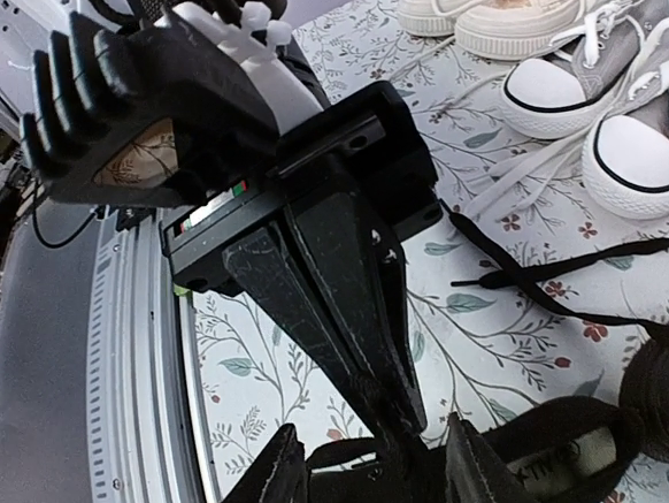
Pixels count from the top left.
Is less or more of the printed insole seen at [547, 472] found on the photo's right half than on its left half?
A: less
B: more
=> B
If the shoe seen at [558, 91] were perfectly sharp in this shot, would any blur on the printed insole seen at [547, 472] come from it being behind the focus or in front of the focus?
A: in front of the focus
B: behind the focus
=> A
Trimming the image upward from its lower edge, which of the printed insole seen at [547, 472] or the shoe seen at [558, 91] is the first to be trimmed off?
A: the shoe
B: the printed insole
=> B
